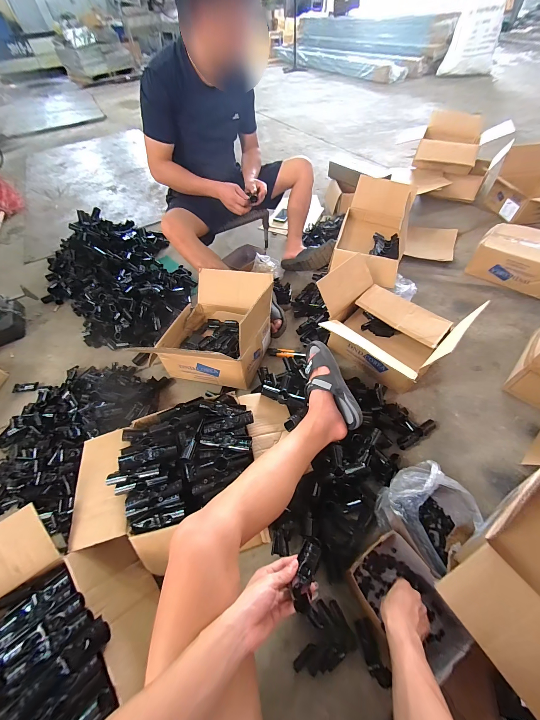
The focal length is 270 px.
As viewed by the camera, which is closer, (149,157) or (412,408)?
(412,408)

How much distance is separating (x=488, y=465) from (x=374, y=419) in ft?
1.196

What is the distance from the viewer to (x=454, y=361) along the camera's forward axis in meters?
0.991

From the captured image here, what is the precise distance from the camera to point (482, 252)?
3.989ft

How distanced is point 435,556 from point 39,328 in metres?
1.660

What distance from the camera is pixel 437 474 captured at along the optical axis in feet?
2.099

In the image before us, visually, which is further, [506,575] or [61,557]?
[61,557]

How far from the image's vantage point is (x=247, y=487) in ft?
1.774

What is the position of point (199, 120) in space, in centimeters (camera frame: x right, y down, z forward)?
(-26.8, -91.7, 102.5)

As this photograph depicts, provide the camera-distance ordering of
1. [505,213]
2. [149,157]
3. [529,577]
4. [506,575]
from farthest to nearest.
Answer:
[505,213], [149,157], [529,577], [506,575]

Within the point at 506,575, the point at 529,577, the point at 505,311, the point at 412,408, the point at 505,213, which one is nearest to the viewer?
the point at 506,575

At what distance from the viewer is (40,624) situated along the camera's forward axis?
0.505 metres

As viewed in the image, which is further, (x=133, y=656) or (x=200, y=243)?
(x=200, y=243)

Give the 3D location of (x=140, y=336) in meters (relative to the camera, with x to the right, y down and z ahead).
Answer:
(-0.532, -0.096, 1.105)

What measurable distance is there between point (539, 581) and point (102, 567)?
3.065 ft

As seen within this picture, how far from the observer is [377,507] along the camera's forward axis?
682 millimetres

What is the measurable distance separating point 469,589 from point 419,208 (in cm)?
197.9

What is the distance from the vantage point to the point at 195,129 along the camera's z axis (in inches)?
40.75

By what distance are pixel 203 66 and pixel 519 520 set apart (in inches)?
63.69

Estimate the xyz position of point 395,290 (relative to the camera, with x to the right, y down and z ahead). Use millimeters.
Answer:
(519, -286, 1108)

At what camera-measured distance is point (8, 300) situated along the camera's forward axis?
3.965 feet

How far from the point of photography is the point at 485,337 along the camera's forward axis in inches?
41.38

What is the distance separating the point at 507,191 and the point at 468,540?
1914mm
